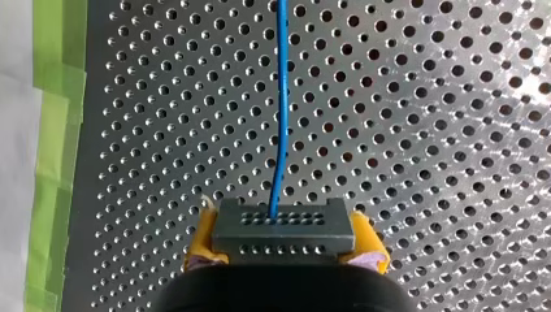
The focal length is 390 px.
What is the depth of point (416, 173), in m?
0.306
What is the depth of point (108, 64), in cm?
33.3
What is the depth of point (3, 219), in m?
0.402
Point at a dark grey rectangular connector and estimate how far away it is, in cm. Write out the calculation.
Pixel: (304, 237)
Edges: (213, 231), (352, 231)
Size in pixels = 352 - 213 = 139 px
Physical size: about 4.0 cm
Distance = focal length * physical size / size in pixels = 390 * 4.0 / 139 = 11.2 cm
